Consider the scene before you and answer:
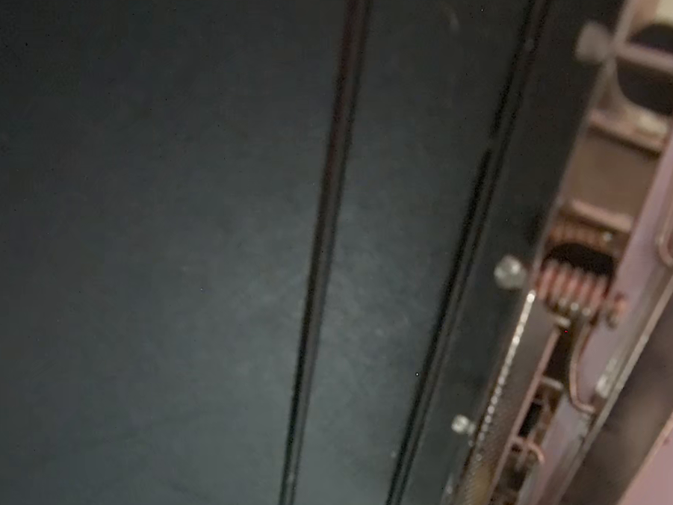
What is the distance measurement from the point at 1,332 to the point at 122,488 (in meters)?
0.034

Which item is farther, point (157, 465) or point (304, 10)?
point (157, 465)

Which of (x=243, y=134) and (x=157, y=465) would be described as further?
(x=157, y=465)

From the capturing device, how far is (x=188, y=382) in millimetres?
90

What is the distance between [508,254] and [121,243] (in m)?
0.056

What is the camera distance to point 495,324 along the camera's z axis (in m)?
0.068

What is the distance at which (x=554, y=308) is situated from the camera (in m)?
0.062

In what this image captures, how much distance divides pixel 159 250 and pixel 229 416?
0.028 meters

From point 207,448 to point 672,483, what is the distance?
0.080 metres

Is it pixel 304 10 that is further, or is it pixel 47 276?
pixel 47 276

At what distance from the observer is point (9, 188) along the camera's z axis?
0.284 ft

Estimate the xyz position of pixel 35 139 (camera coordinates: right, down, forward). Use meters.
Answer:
(-0.038, -0.013, 0.082)

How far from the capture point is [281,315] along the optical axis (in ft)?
0.260

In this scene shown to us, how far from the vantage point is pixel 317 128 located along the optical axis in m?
0.067

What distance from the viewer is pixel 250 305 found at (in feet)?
0.263

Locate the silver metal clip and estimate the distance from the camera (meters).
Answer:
[662,378], 0.059 meters

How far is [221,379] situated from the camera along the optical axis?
8.8cm

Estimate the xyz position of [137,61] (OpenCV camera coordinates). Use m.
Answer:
(-0.022, -0.021, 0.072)
